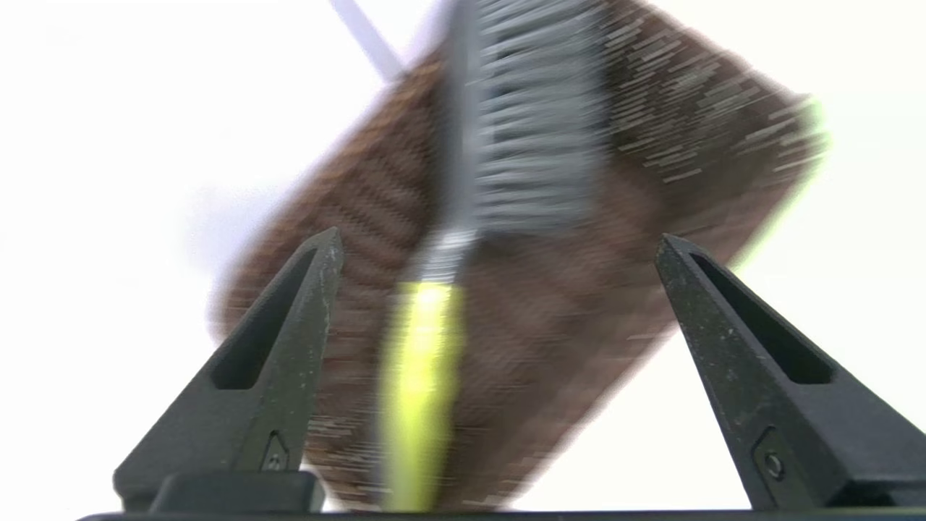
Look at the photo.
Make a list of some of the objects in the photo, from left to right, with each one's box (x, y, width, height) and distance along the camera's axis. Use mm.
1. brown woven basket: [220, 0, 597, 511], 260 mm
2. gray brush: [379, 0, 229, 511], 231 mm

